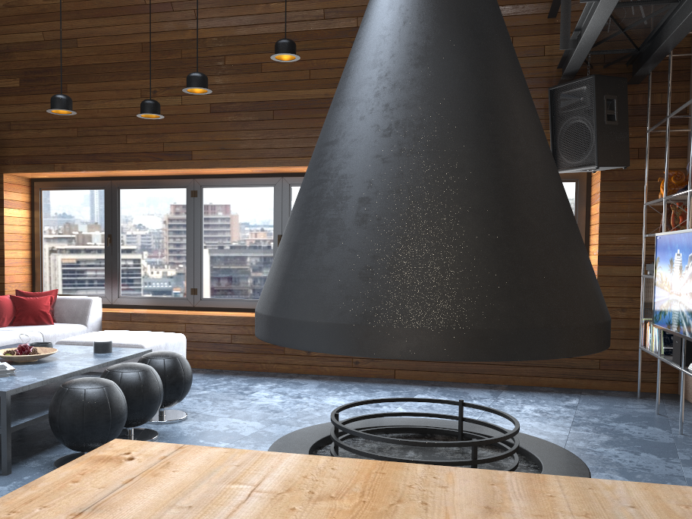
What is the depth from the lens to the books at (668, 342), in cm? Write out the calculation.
Edge pixels: (667, 332), (668, 356)
Actual size parallel to the image plane ~ 17.3 cm
Size in pixels = sqrt((668 - 667)**2 + (356 - 332)**2) = 24 px
Focal length ~ 670 px
Distance from the camera = focal length * actual size / size in pixels = 670 * 17.3 / 24 = 483.0 cm
